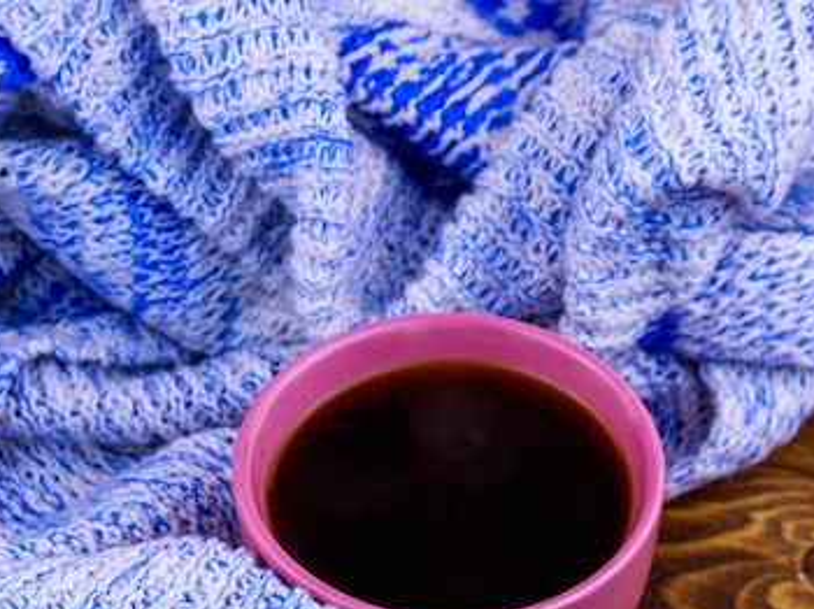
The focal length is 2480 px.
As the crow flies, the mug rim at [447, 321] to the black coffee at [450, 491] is 4.1 cm.
